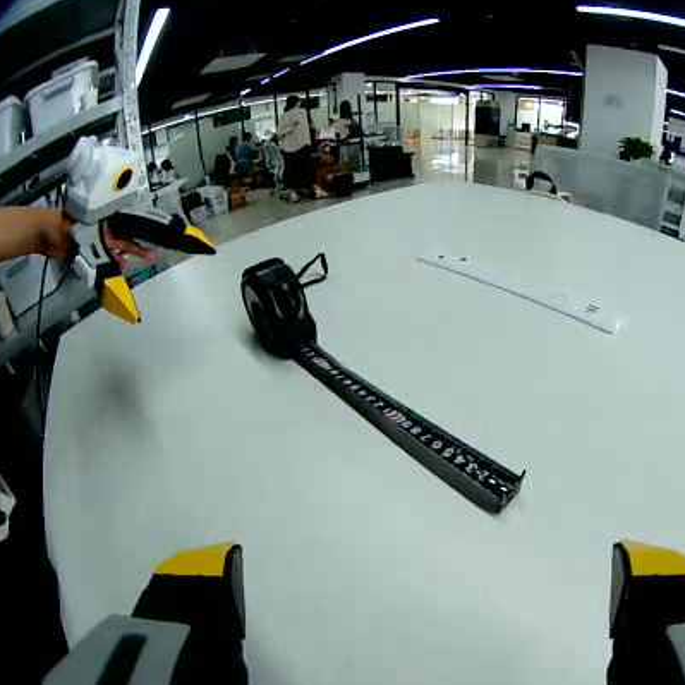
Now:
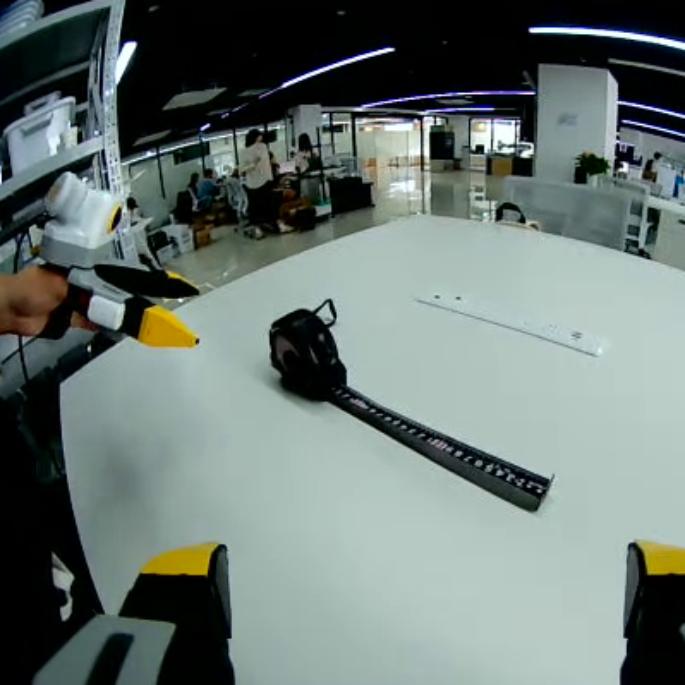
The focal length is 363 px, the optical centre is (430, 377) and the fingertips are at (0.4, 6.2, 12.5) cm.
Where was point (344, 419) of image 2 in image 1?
[306, 381]
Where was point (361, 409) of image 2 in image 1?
[323, 369]
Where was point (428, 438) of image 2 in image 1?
[385, 408]
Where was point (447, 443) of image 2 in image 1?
[405, 417]
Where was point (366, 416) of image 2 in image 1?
[326, 378]
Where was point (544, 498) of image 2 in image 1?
[511, 498]
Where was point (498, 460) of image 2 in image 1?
[461, 444]
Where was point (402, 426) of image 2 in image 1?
[361, 392]
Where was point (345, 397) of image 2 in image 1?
[310, 355]
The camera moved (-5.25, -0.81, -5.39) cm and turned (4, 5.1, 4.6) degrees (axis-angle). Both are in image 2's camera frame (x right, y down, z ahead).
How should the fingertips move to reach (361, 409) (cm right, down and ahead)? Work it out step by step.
In image 1: (323, 369)
Lens distortion: small
Without the rotation = (323, 369) rotated by (-4, -5.1, -4.6) degrees = (287, 405)
Parallax in x = 287 - 361 = -74 px
Pixels from centre = 287 - 430 = -143 px
Depth = (focal length × move right - pixels from centre × move ahead) / parallax = (363 × (-5.25) - (-143) × (-5.39)) / (-74) = (-1905.75 - 770.77) / (-74) = -2676.52 / (-74) = 36.2 cm
Right of the camera = (x - centre x) × depth / focal length = (361 - 430) × 36.2 / 363 = -6.9 cm
Down from the camera = (y - centre y) × depth / focal length = (409 - 377) × 36.2 / 363 = 3.2 cm
Offset = (right, down, depth) - fingertips = (-6.9, 3.2, 36.2) - (0.4, 6.2, 12.5) = (-7.3, -3.0, 23.7) cm
Between the fingers? no
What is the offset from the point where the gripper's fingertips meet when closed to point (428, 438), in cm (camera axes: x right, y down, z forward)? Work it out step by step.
In image 1: (385, 408)
Lens distortion: small
Without the rotation = (385, 408) rotated by (-4, -5.1, -4.6) degrees = (355, 439)
Parallax in x = 355 - 428 = -73 px
Pixels from centre = 355 - 430 = -75 px
Depth = (focal length × move right - pixels from centre × move ahead) / parallax = (363 × (-5.25) - (-75) × (-5.39)) / (-73) = (-1905.75 - 404.25) / (-73) = -2310 / (-73) = 31.6 cm
Right of the camera = (x - centre x) × depth / focal length = (428 - 430) × 31.6 / 363 = -0.2 cm
Down from the camera = (y - centre y) × depth / focal length = (438 - 377) × 31.6 / 363 = 5.3 cm
Offset = (right, down, depth) - fingertips = (-0.2, 5.3, 31.6) - (0.4, 6.2, 12.5) = (-0.6, -0.9, 19.1) cm
Between the fingers? no
